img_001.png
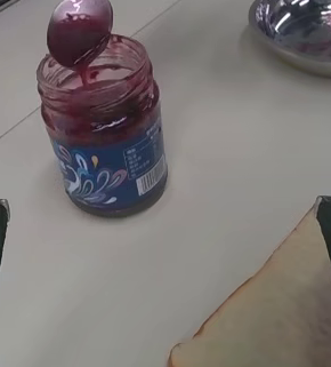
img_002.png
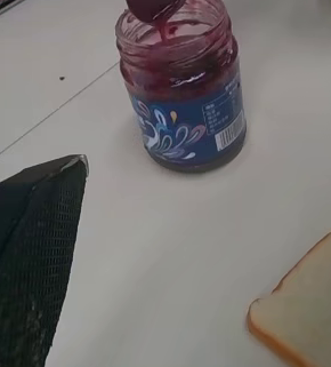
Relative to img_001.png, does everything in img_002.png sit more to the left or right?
right
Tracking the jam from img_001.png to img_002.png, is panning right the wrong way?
no
